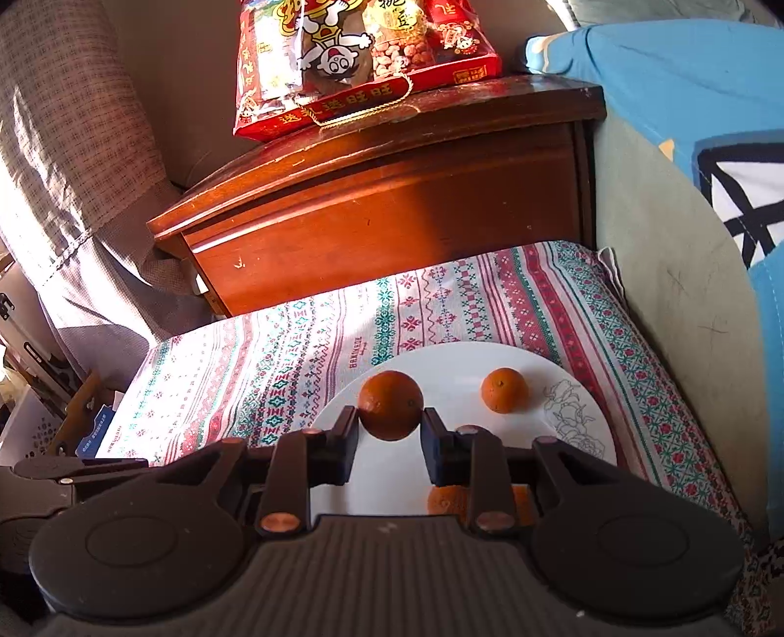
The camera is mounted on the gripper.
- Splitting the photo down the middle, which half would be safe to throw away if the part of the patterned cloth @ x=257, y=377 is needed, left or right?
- right
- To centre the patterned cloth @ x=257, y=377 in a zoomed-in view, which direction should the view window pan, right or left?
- left
